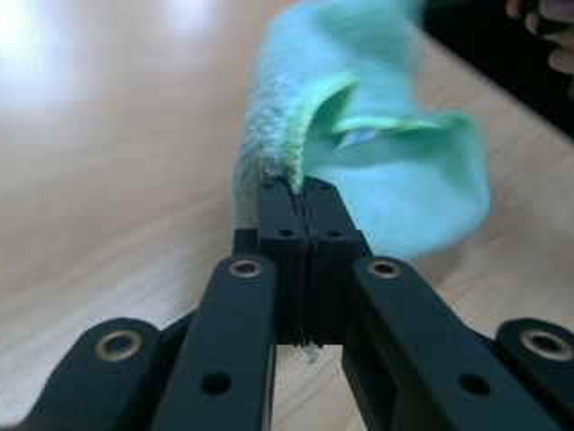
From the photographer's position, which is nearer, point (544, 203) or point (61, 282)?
point (61, 282)

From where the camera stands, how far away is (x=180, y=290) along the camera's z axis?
19.8cm

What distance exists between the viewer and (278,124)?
13.8 cm

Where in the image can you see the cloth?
(390, 169)

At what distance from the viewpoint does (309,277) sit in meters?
0.089

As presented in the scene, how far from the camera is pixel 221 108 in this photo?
30.6cm

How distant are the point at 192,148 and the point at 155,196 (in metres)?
0.053

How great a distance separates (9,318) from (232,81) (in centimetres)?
24.7

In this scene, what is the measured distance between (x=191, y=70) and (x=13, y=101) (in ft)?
0.448

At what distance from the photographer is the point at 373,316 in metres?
0.066

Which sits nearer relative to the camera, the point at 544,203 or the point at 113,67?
the point at 113,67

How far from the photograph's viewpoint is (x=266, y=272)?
0.075m

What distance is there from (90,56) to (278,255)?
290 millimetres

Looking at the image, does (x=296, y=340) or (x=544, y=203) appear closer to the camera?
(x=296, y=340)

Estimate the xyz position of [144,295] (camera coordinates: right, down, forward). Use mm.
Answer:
(-71, 40, 190)

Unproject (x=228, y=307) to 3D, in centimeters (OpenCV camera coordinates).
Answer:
(-1.0, 1.6, 6.5)

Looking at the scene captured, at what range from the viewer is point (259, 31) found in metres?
0.412

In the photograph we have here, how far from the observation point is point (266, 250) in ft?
0.282
